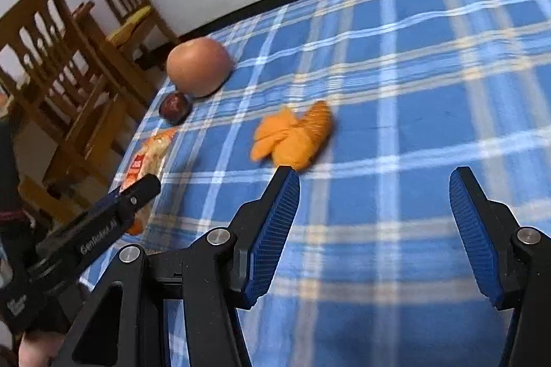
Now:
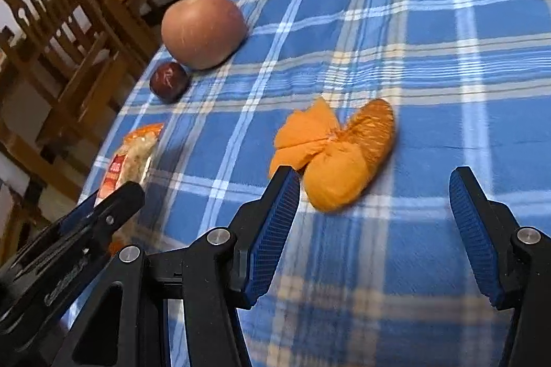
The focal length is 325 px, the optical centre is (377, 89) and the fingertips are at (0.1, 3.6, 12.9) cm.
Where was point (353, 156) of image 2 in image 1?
[301, 135]
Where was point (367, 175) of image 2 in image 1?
[311, 147]
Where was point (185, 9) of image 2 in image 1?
[184, 50]
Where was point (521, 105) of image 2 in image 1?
[422, 95]
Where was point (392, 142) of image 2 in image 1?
[329, 127]
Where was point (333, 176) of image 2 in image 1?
[290, 149]
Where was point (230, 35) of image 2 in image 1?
[221, 69]
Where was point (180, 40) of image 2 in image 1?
[183, 75]
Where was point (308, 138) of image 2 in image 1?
[276, 130]
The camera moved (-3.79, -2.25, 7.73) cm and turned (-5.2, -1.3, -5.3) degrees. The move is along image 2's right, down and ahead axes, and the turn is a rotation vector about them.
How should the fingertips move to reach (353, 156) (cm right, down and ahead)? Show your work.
Match in image 1: (301, 135)
Lens distortion: small
Corrected for the turn = (301, 135) rotated by (5.2, 1.3, 5.3) degrees = (307, 98)
Disparity in y = 98 - 156 = -58 px
Pixels from centre = 98 - 89 = 9 px
Depth = (focal length · move down - pixels from centre · move ahead) / disparity = (325 · (-2.25) - 9 · 7.73) / (-58) = (-731.25 - 69.57) / (-58) = -800.82 / (-58) = 13.8 cm
Right of the camera = (x - centre x) · depth / focal length = (353 - 377) · 13.8 / 325 = -1.0 cm
Down from the camera = (y - centre y) · depth / focal length = (156 - 89) · 13.8 / 325 = 2.8 cm
Offset = (right, down, depth) - fingertips = (-1.0, 2.8, 13.8) - (0.1, 3.6, 12.9) = (-1.1, -0.8, 0.9) cm
Between the fingers? maybe
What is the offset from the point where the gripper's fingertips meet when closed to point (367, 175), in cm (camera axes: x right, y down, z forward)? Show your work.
Match in image 1: (311, 147)
Lens distortion: small
Corrected for the turn = (311, 147) rotated by (5.2, 1.3, 5.3) degrees = (316, 111)
Disparity in y = 111 - 175 = -64 px
Pixels from centre = 111 - 89 = 22 px
Depth = (focal length · move down - pixels from centre · move ahead) / disparity = (325 · (-2.25) - 22 · 7.73) / (-64) = (-731.25 - 170.06) / (-64) = -901.31 / (-64) = 14.1 cm
Right of the camera = (x - centre x) · depth / focal length = (367 - 377) · 14.1 / 325 = -0.4 cm
Down from the camera = (y - centre y) · depth / focal length = (175 - 89) · 14.1 / 325 = 3.7 cm
Offset = (right, down, depth) - fingertips = (-0.4, 3.7, 14.1) - (0.1, 3.6, 12.9) = (-0.5, 0.1, 1.2) cm
Between the fingers? maybe
